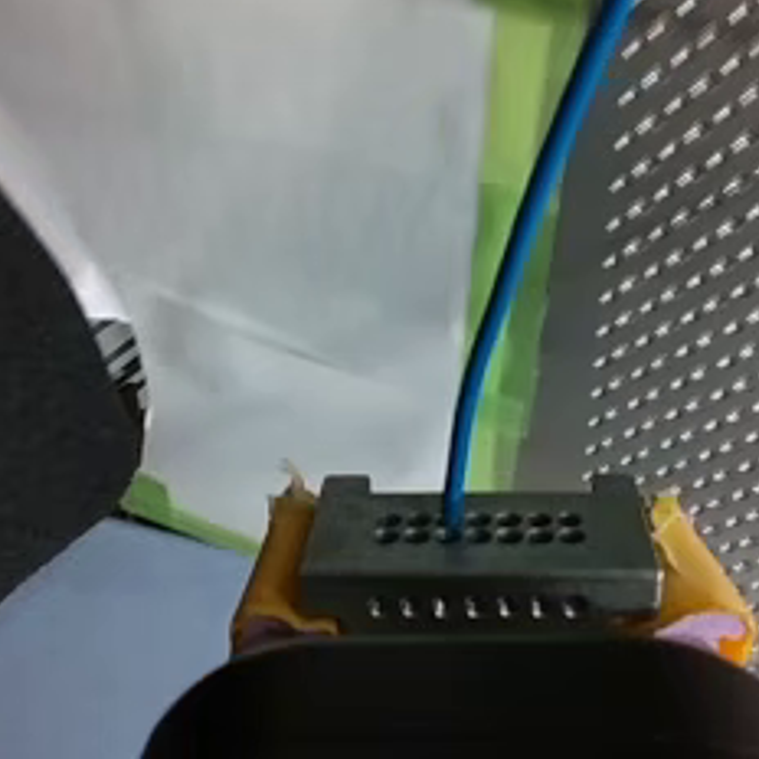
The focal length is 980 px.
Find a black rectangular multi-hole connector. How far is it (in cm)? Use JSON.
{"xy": [547, 567], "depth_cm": 12.0}
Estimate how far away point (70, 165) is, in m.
0.605
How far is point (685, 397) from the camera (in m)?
0.490
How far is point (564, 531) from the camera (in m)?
0.128
